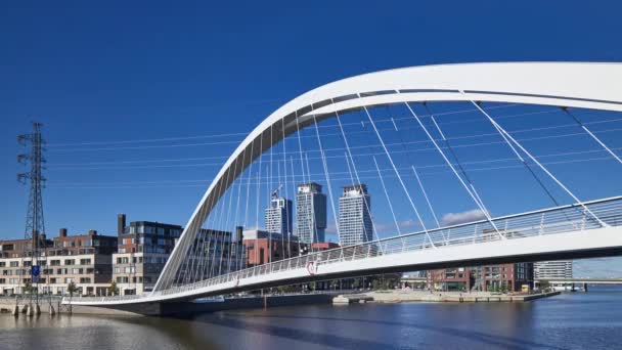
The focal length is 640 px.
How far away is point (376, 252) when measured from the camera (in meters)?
21.4

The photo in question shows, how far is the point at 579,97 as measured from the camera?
1398cm

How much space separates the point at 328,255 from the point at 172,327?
2375cm

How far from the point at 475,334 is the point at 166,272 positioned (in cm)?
2356

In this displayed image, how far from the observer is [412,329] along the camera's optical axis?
43031mm

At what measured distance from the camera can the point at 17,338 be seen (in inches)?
1510

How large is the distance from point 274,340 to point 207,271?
44565 mm

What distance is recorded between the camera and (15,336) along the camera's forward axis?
129ft

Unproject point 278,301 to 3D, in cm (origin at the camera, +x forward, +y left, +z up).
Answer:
(7819, 396, -1553)

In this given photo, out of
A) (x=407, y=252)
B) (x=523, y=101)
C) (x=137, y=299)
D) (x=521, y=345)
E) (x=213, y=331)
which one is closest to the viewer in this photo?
(x=523, y=101)

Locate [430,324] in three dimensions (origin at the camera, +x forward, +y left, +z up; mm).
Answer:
(46438, -8698, -10938)

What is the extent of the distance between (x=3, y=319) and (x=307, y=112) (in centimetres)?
3572

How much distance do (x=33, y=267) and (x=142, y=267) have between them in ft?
70.4

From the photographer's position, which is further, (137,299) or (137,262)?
(137,262)

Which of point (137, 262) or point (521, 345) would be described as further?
point (137, 262)

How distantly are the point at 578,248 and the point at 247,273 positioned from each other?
66.1 feet

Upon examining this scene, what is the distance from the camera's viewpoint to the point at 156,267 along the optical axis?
79.9 meters

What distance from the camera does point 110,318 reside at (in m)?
52.6

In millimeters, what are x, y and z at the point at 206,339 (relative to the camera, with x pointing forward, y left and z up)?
(37594, 6196, -9701)

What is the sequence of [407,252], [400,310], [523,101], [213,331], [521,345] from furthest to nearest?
[400,310], [213,331], [521,345], [407,252], [523,101]

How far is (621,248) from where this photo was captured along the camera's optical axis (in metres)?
13.8

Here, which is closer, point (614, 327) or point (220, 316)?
point (614, 327)

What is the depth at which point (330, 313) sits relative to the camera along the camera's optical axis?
62.9 meters
